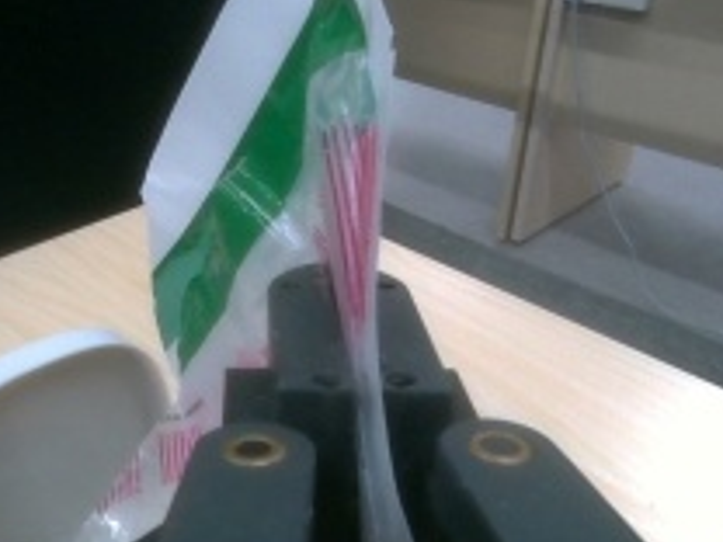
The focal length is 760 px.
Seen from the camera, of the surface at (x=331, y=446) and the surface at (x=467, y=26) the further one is the surface at (x=467, y=26).
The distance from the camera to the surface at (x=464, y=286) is 0.56 meters.
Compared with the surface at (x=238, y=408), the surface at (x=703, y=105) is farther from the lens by 1.55 meters.
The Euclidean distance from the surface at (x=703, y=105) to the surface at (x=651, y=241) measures 0.52 meters.
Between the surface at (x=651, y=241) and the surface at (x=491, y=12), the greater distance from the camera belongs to the surface at (x=651, y=241).
